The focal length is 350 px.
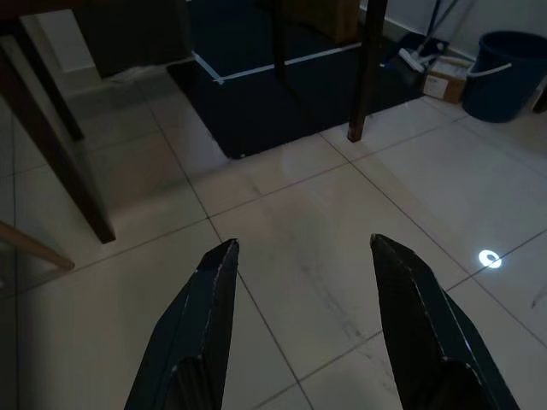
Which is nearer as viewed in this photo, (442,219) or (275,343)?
(275,343)

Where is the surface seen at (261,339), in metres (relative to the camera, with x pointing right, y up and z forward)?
(-0.037, -0.319, 0.831)

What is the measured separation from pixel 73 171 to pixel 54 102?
559 millimetres

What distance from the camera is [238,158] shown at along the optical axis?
1.25m

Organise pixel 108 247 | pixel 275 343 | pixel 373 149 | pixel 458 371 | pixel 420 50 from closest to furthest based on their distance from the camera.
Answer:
pixel 458 371
pixel 275 343
pixel 108 247
pixel 373 149
pixel 420 50

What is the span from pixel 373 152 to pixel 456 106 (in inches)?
19.77

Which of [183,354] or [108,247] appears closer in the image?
[183,354]

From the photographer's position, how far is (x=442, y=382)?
70 mm

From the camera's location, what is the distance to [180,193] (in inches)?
44.97

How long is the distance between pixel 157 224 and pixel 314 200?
0.49 metres

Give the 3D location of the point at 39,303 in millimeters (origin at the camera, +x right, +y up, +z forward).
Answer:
(-607, -252, 895)

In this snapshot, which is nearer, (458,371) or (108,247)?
(458,371)

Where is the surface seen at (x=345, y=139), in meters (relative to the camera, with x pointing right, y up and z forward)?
(0.259, 0.246, 1.316)

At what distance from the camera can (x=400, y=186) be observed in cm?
115.2

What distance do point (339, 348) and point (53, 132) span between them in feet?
2.66

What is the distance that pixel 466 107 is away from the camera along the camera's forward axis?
143.7 centimetres

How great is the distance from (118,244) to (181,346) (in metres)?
1.04

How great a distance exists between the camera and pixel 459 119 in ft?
4.59

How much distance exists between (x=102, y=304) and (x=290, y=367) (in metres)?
0.50

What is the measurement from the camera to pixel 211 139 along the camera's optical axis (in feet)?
4.35

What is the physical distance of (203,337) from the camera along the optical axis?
7.1 centimetres

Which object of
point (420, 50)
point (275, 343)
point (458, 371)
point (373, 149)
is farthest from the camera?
point (420, 50)

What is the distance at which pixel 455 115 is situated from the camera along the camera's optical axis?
4.650 ft
